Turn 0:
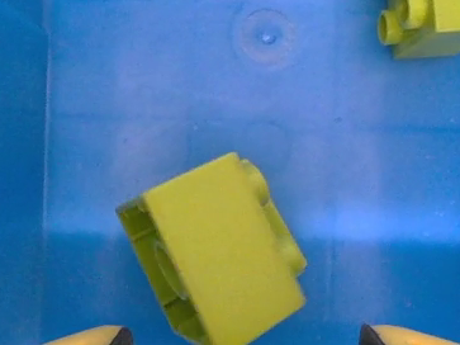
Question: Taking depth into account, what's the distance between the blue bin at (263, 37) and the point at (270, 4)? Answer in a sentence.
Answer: distance from the blue bin at (263, 37) to the point at (270, 4) is roughly 1.0 cm

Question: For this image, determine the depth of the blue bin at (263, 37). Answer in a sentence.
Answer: The estimated depth of the blue bin at (263, 37) from the camera is 14.3 cm.

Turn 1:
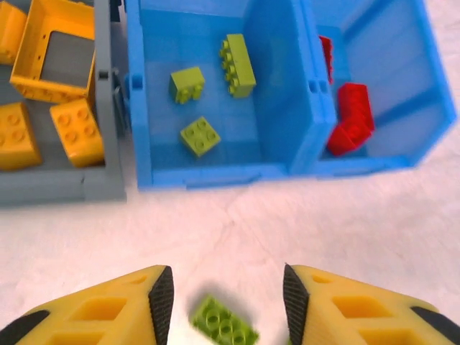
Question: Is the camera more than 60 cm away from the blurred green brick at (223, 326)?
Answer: no

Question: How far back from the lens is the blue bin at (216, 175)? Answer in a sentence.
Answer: The camera is separated from the blue bin at (216, 175) by 25.7 cm.

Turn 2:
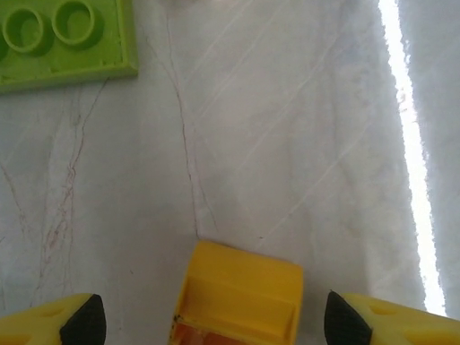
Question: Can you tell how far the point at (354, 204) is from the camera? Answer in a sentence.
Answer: The distance from the camera to the point at (354, 204) is 10.6 cm.

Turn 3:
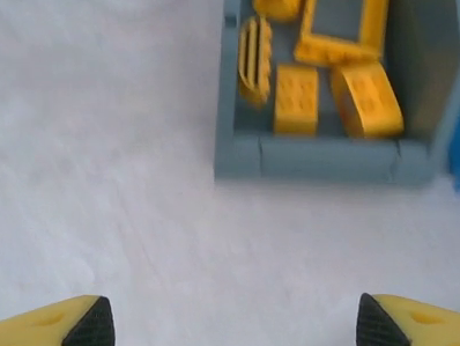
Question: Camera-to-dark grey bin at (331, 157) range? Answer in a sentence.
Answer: The distance between the lens and the dark grey bin at (331, 157) is 30.3 cm.

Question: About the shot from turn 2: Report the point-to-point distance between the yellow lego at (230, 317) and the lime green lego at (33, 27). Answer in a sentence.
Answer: The 3D distance between the yellow lego at (230, 317) and the lime green lego at (33, 27) comes to 10.2 cm.

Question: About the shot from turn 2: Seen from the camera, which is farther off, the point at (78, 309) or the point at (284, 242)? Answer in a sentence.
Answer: Of the pair the point at (78, 309) and the point at (284, 242), the one farther out is the point at (284, 242).

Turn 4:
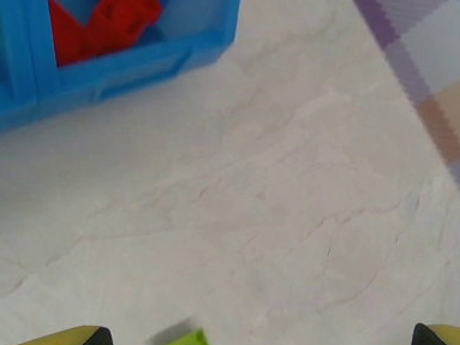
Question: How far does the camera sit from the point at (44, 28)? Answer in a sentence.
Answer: The estimated depth of the point at (44, 28) from the camera is 24.3 cm.

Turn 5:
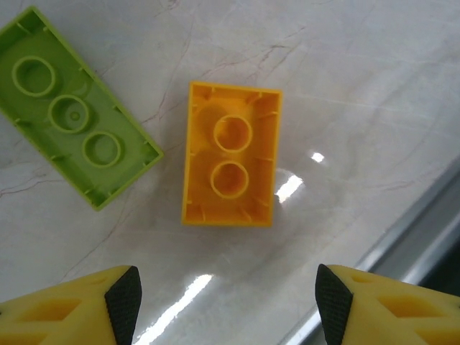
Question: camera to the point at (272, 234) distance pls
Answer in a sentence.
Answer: The image puts the point at (272, 234) at a depth of 12.5 cm.

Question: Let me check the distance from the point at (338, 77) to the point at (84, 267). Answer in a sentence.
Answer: The vector from the point at (338, 77) to the point at (84, 267) has a length of 13.4 cm.

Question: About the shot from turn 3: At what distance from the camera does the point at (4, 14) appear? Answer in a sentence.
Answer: The range from the camera to the point at (4, 14) is 38.2 cm.

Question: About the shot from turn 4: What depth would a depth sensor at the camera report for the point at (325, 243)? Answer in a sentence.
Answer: Looking through the camera, the point at (325, 243) is about 39.8 cm away.

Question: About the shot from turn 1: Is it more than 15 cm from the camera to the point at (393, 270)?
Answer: yes

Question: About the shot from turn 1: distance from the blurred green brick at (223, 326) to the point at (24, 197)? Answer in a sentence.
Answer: Measured in 3D, the distance from the blurred green brick at (223, 326) to the point at (24, 197) is 20.5 cm.

